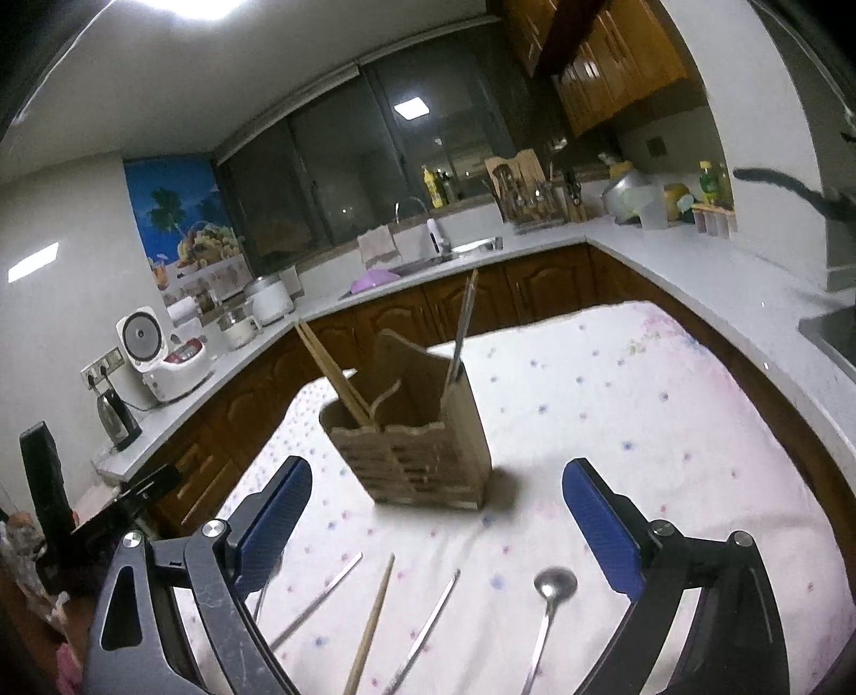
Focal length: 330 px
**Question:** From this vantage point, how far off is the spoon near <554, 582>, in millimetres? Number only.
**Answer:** 216

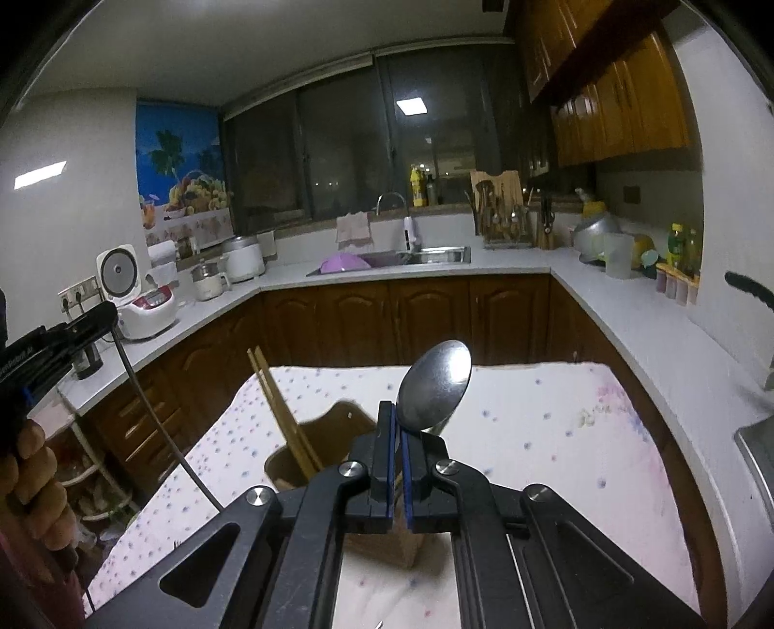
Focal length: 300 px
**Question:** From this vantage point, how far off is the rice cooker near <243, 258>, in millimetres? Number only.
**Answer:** 1590

